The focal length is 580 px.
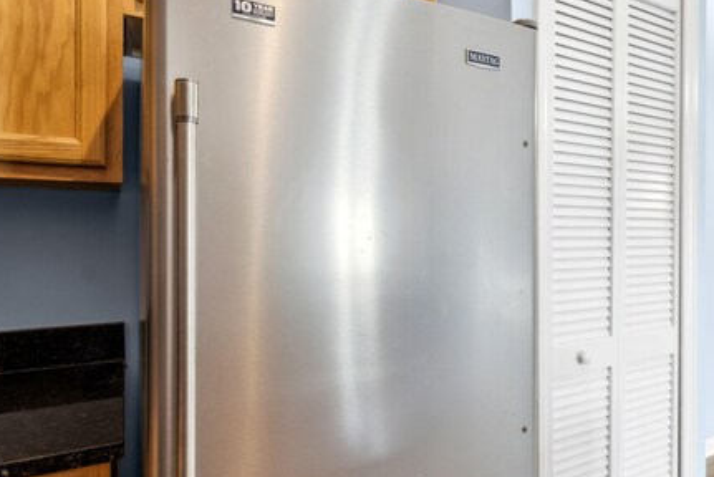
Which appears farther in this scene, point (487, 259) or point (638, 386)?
point (638, 386)

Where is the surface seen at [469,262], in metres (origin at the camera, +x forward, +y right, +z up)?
(1.15, 0.23, -0.05)

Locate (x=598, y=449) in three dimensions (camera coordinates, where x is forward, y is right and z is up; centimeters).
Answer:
(158, 70, -61)

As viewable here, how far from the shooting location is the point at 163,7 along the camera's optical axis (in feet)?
2.91

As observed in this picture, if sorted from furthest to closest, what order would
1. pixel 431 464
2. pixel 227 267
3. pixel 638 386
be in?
pixel 638 386, pixel 431 464, pixel 227 267

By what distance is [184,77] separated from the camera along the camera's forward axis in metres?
0.89

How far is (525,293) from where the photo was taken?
1237mm

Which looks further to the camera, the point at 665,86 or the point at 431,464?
the point at 665,86

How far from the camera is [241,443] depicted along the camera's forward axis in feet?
2.99

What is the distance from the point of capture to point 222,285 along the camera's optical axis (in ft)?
2.98

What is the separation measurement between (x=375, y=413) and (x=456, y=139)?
0.55m

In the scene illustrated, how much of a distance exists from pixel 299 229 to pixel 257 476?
0.40 meters

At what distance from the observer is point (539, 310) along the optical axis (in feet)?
4.57

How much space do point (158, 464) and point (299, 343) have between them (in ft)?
0.90

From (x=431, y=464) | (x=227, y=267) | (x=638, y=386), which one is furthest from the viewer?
(x=638, y=386)

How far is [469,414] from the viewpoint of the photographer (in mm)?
1144

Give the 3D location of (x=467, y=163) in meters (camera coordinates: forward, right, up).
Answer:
(1.15, 0.22, 0.15)

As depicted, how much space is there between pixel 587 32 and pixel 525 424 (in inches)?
41.8

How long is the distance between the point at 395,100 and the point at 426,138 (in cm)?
9

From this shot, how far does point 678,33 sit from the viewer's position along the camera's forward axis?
1.80 meters

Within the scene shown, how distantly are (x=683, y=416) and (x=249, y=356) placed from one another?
5.17 ft

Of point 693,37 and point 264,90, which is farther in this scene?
point 693,37

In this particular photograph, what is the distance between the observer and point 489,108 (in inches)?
46.5
